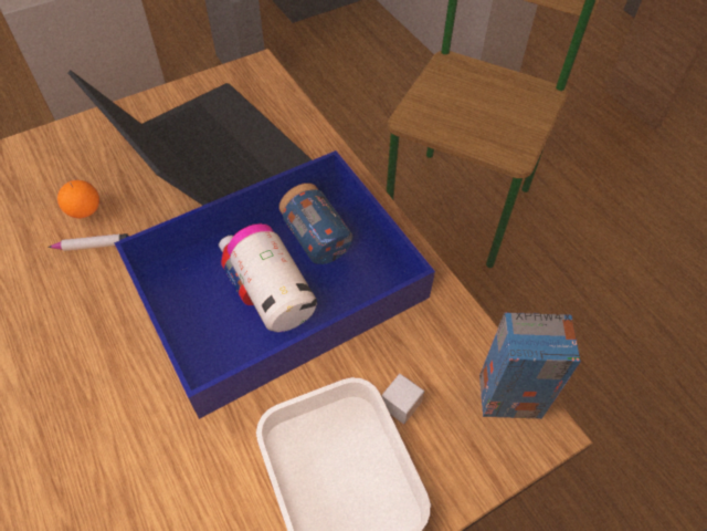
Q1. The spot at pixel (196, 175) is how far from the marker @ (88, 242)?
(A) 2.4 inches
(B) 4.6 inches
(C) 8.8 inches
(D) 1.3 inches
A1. (C) 8.8 inches

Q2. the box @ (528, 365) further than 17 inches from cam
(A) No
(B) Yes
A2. (B) Yes

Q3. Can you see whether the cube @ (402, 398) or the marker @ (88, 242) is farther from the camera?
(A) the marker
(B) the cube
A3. (A) the marker

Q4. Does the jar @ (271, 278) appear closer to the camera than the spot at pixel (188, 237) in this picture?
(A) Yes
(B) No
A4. (A) Yes

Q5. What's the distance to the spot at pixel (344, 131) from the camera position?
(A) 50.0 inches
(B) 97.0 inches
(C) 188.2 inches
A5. (B) 97.0 inches

